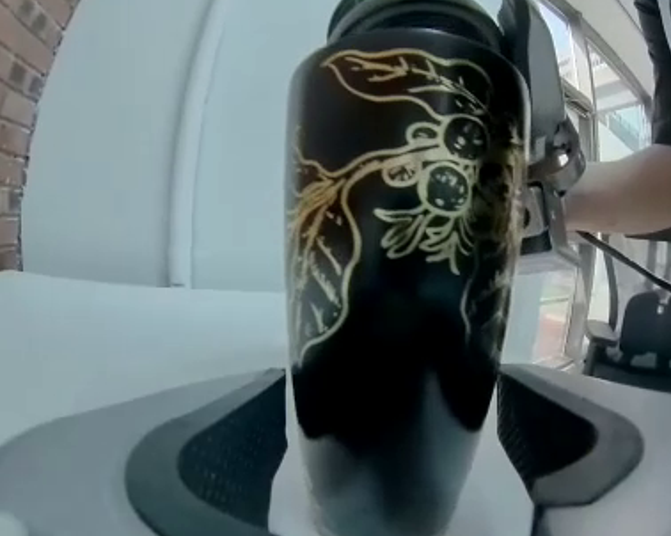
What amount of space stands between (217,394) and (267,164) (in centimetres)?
49.6

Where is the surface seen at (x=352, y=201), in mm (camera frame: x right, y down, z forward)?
(4, -16, 61)

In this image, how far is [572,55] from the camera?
101.8 cm

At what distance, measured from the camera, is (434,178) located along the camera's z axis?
5.6 cm

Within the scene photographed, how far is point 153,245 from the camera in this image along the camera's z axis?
48.6 cm

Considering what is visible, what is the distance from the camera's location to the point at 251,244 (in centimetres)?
53.1

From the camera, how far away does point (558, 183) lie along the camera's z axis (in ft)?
0.438

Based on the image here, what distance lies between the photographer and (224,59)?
1.476 feet

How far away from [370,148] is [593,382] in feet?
0.348

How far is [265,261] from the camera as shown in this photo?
1.782 ft

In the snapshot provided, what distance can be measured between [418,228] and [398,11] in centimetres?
8.0

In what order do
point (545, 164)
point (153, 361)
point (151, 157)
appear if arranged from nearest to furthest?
point (545, 164) → point (153, 361) → point (151, 157)

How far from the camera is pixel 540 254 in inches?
5.05

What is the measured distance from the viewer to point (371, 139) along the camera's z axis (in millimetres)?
57

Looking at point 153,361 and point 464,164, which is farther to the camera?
point 153,361

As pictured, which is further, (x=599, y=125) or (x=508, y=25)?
(x=599, y=125)

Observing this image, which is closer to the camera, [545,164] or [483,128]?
[483,128]

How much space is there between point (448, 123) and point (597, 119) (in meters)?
2.068

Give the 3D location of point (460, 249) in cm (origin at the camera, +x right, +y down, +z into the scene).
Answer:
(3.0, -0.4, 5.9)

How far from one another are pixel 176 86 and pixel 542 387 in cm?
66.9

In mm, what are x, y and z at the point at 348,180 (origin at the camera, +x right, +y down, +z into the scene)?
(3, -21, 61)

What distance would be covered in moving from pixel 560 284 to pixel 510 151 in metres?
1.709

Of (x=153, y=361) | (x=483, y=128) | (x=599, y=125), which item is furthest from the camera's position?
(x=599, y=125)
